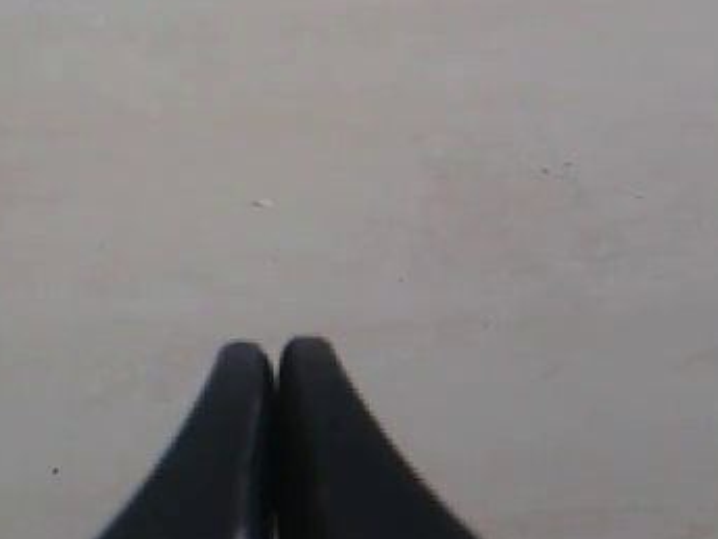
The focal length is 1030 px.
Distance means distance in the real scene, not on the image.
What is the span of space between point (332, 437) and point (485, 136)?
396mm

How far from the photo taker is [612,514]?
33.4 centimetres

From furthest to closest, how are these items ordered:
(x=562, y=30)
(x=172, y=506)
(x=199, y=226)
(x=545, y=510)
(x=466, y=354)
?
(x=562, y=30)
(x=199, y=226)
(x=466, y=354)
(x=545, y=510)
(x=172, y=506)

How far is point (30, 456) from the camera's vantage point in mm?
334

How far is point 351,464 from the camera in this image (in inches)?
3.54

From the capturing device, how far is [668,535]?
0.330 meters

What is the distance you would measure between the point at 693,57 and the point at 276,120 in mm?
226

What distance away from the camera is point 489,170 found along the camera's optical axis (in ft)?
1.506

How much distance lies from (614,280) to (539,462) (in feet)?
0.317

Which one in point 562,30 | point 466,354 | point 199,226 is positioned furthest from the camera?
point 562,30

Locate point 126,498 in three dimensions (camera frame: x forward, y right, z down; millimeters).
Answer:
(325, -72, 70)

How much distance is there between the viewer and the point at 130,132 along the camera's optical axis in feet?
1.526

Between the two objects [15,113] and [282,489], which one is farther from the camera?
[15,113]

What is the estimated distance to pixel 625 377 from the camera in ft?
1.230

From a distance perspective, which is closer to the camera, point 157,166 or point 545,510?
point 545,510

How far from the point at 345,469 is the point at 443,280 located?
317 mm

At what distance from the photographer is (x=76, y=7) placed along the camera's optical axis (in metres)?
0.551

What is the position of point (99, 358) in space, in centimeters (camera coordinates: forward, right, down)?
(36.5, -9.2, 3.1)

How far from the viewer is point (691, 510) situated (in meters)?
0.337

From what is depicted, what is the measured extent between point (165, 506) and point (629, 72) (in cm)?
48.6

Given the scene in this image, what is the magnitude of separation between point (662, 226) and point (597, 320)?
0.068m

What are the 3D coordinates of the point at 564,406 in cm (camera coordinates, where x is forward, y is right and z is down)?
(36.4, 6.9, 4.5)

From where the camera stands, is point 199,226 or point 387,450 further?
point 199,226
